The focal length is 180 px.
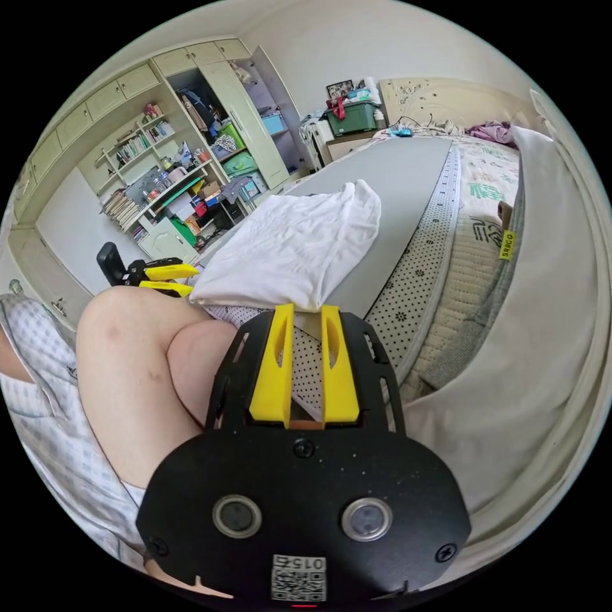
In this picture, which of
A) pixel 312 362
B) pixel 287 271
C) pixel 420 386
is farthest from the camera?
pixel 287 271

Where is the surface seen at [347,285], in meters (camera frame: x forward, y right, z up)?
(0.196, 0.047, 0.026)

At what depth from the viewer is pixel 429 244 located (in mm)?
188

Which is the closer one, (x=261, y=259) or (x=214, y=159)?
(x=261, y=259)

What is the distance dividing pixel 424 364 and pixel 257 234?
349 mm

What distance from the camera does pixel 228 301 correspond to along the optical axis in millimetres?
248

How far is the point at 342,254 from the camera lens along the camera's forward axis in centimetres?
21.6

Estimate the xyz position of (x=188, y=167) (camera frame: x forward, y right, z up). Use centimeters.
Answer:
(132.7, -125.6, 151.9)

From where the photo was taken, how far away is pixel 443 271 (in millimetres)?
163

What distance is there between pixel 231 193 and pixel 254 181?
807mm

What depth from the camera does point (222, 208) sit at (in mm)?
1658

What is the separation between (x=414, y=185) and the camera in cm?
28.6

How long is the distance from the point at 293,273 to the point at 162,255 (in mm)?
1946

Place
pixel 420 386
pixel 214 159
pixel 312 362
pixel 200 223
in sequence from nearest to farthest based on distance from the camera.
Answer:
pixel 420 386, pixel 312 362, pixel 214 159, pixel 200 223

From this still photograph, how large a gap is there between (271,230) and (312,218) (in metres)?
0.08

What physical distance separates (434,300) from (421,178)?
361 millimetres

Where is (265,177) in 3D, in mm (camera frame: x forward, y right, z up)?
(1845, -488, 1612)

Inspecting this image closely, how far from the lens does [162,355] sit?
18.5 centimetres

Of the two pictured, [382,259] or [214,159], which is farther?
[214,159]

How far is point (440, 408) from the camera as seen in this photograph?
0.225 feet

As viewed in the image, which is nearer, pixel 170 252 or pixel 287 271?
pixel 287 271

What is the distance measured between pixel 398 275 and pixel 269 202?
0.39m

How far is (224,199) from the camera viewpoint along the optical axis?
1358 millimetres
